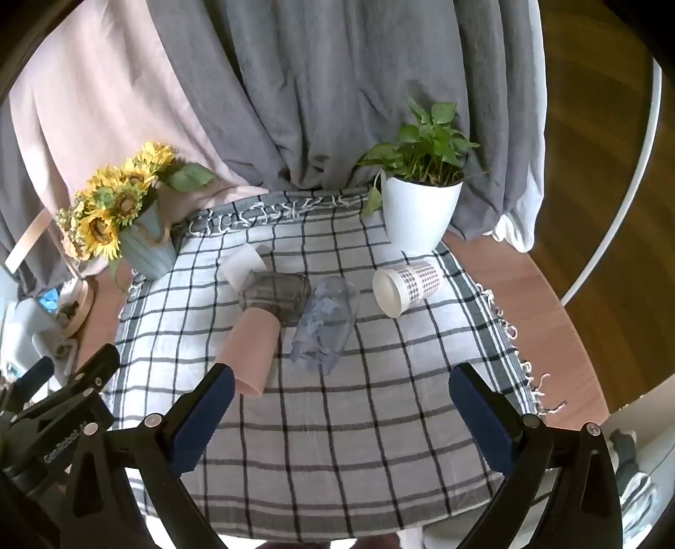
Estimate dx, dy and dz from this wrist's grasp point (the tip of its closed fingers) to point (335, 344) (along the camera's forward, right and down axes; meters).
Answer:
(0.238, -0.009, 0.041)

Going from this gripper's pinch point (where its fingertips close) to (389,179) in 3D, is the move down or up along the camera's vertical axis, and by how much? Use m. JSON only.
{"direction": "up", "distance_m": 0.207}

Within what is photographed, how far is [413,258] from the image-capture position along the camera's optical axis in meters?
0.468

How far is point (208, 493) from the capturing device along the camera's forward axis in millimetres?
228

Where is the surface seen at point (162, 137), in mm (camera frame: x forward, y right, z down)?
(363, -360, -309)

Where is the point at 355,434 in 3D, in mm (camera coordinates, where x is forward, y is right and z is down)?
(285, 18, 177)

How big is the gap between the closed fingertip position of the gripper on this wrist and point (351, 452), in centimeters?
21.3

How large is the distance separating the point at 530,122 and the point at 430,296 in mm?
371

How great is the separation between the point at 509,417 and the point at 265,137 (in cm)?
53.4

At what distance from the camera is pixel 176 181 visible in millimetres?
400

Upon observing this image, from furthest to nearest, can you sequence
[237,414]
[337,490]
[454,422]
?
1. [237,414]
2. [454,422]
3. [337,490]

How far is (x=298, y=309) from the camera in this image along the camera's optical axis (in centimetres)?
36.5

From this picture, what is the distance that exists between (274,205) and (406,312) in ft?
1.209

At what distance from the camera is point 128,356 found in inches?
13.93

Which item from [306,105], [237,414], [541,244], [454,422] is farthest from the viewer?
[541,244]

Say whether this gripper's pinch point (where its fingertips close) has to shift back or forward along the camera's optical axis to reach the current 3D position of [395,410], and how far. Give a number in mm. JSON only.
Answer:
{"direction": "forward", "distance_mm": 172}

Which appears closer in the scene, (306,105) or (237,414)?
(237,414)

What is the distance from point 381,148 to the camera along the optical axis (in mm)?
330

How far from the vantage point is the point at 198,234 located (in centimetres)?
54.7

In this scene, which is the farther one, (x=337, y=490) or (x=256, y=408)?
(x=256, y=408)

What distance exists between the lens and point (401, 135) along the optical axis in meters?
0.292

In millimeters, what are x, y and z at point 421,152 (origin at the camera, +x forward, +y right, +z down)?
(362, 130, -223)

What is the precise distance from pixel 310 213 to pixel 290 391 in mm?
381

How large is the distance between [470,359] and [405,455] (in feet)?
0.540

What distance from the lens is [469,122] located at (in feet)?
1.187

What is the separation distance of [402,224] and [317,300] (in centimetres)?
19.4

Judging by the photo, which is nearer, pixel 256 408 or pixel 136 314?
pixel 256 408
